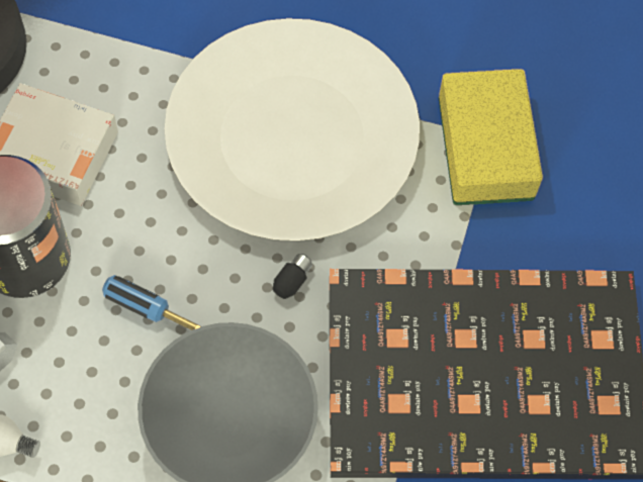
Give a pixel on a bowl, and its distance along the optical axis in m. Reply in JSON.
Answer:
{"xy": [227, 408], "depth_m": 1.026}

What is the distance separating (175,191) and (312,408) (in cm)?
23.5

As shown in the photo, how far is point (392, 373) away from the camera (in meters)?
1.030

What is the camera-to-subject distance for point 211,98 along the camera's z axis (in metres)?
1.137

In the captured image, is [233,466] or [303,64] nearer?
[233,466]

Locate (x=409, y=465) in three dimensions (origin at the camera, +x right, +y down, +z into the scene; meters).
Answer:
(0.066, 0.167, 0.999)

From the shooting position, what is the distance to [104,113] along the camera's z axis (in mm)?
1104

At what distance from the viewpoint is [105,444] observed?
3.333 feet

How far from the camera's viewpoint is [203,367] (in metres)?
1.029

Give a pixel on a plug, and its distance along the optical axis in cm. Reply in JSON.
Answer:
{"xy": [291, 276], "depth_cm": 105.7}

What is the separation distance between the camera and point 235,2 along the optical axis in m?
1.191

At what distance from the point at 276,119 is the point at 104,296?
0.701 feet

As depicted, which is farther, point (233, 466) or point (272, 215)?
point (272, 215)

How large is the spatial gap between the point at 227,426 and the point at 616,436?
294 millimetres

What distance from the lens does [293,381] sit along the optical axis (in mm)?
1015

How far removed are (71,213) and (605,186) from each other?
1.454 feet

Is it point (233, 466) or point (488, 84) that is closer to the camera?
point (233, 466)

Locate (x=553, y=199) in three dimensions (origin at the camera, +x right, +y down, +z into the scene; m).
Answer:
(0.192, -0.034, 1.116)

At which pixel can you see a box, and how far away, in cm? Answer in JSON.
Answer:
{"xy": [55, 139], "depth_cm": 109.3}

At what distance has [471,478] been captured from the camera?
1.012 metres

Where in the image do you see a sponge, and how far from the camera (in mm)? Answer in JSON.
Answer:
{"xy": [489, 137], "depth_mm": 1095}
